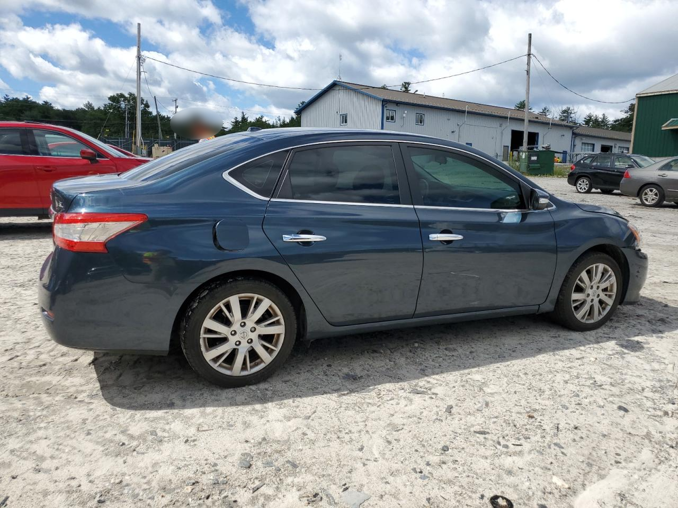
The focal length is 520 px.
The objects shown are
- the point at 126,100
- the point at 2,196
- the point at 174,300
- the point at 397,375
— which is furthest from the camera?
the point at 126,100

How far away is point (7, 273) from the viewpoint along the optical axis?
5.70 m

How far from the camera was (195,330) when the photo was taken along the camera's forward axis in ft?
9.68

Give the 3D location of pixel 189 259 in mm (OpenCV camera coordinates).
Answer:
(-822, 31, 2859)

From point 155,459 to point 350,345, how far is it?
180 cm

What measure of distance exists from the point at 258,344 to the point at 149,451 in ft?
2.81

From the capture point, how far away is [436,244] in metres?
3.51

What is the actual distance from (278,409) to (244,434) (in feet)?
0.98

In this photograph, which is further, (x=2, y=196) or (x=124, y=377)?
(x=2, y=196)

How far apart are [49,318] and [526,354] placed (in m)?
3.14

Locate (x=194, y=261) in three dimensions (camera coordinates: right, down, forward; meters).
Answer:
(-0.80, 0.04, 2.87)

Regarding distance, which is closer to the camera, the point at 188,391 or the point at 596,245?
the point at 188,391

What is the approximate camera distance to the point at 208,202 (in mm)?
2979

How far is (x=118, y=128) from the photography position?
7956 cm

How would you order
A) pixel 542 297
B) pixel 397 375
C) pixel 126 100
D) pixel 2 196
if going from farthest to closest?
1. pixel 126 100
2. pixel 2 196
3. pixel 542 297
4. pixel 397 375

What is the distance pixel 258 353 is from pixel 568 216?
2638mm

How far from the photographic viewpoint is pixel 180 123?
672 centimetres

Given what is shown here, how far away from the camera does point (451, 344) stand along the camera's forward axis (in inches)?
156

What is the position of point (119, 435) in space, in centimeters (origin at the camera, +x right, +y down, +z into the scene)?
(-111, 92, 263)

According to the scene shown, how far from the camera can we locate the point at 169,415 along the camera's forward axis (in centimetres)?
284

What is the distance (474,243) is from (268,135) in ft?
5.24

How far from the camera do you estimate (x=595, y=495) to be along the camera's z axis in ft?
7.49

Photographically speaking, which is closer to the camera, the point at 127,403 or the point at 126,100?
the point at 127,403
